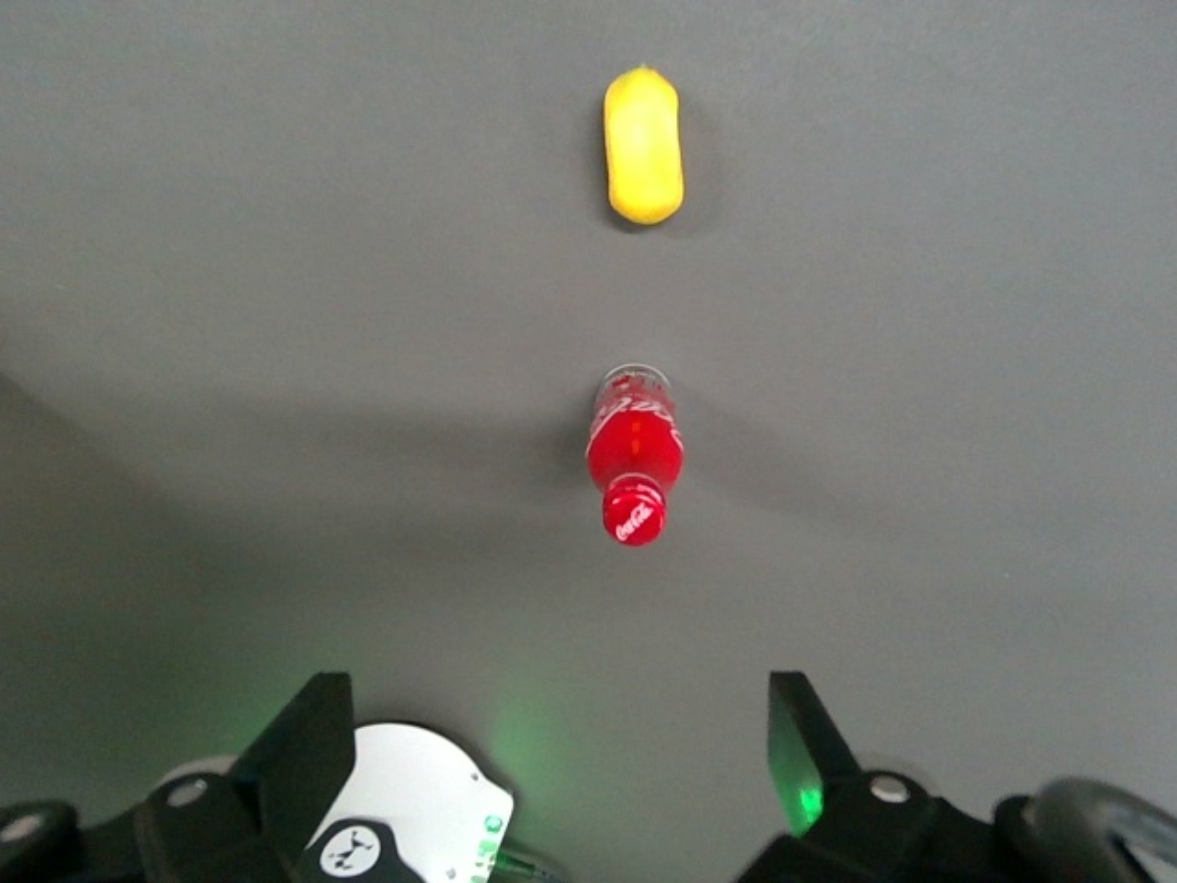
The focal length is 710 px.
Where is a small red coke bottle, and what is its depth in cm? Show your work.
Pixel: (635, 442)
Opposite edges: (587, 455), (683, 455)
Apparent size = 683 - 587 = 96 px
Physical size: about 4.9 cm
Distance from the camera = focal length * physical size / apparent size = 710 * 4.9 / 96 = 36.2 cm
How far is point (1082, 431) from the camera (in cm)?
47.7
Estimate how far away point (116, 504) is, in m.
0.517
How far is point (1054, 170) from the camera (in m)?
0.425
